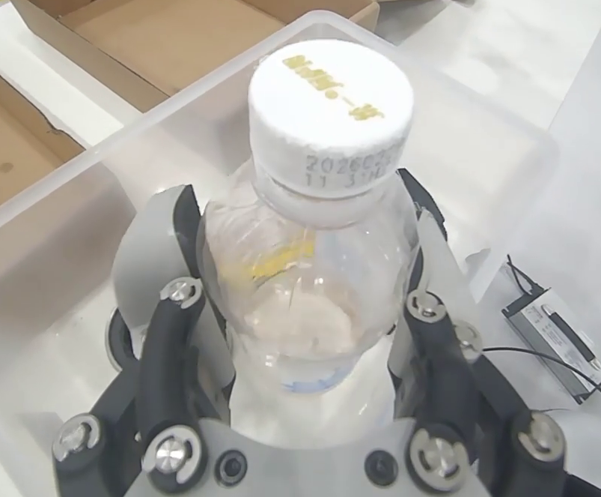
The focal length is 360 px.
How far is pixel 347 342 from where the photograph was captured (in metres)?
0.109

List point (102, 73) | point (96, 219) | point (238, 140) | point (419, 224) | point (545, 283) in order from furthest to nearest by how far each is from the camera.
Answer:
point (545, 283) > point (102, 73) > point (238, 140) > point (96, 219) > point (419, 224)

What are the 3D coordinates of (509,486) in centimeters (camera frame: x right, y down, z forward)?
(3.8, 4.3, 6.6)

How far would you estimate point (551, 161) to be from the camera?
0.208 meters

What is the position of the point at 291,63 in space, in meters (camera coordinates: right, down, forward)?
(-0.002, -0.042, 0.077)

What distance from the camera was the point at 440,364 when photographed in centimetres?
8.0

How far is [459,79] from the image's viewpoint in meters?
0.369

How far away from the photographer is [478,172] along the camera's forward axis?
0.272 m

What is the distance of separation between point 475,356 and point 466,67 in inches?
15.71

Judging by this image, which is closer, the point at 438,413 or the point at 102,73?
the point at 438,413

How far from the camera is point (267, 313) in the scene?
0.341 feet

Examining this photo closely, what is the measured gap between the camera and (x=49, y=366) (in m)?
0.223

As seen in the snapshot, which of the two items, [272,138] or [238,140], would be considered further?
[238,140]

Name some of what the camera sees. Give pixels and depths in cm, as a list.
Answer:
- white-capped bottle (332, 106): 7.2 cm

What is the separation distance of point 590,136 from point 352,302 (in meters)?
1.757

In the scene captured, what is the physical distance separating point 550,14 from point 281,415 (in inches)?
23.36

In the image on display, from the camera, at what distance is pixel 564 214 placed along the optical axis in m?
1.172

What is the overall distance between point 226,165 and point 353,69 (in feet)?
0.712
